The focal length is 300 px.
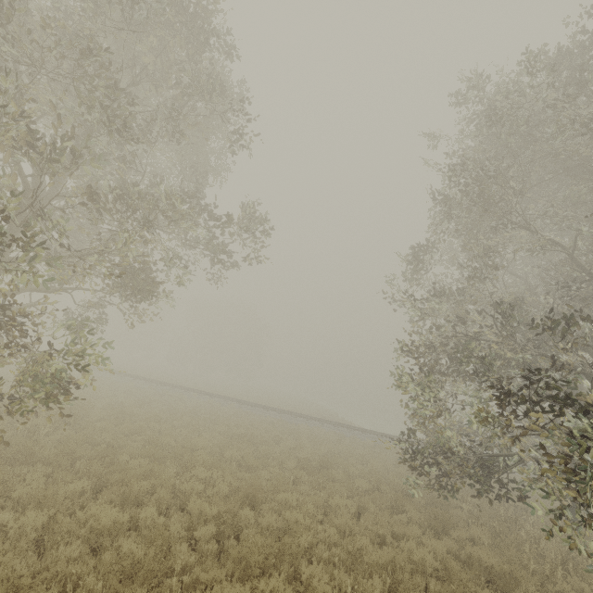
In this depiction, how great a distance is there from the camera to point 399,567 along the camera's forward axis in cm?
677

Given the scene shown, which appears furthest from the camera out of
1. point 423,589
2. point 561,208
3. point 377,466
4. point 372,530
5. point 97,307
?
point 377,466

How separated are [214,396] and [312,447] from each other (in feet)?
42.5

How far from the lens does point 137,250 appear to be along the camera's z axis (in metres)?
8.53

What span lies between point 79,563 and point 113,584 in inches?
23.6

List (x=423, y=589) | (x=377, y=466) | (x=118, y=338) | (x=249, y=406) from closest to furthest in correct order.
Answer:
(x=423, y=589)
(x=377, y=466)
(x=249, y=406)
(x=118, y=338)

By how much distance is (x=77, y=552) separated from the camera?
482 cm

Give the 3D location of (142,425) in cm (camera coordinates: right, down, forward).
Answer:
(-633, 530, 1216)

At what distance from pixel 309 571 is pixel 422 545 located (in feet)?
13.0

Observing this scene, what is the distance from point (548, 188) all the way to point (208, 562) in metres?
15.2

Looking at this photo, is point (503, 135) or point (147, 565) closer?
point (147, 565)

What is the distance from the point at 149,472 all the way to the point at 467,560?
344 inches

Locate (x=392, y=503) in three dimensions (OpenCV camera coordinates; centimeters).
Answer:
(339, 731, 1047)

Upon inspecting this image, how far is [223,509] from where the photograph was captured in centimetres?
676

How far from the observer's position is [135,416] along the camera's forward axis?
1374 centimetres

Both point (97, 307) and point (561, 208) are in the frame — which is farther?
point (97, 307)

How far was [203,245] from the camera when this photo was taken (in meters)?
12.9

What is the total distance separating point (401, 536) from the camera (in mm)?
7926

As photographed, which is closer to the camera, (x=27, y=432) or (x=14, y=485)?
(x=14, y=485)

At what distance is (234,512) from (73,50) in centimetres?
1239

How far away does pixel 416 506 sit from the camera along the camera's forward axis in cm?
1067

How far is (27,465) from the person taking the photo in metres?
7.56
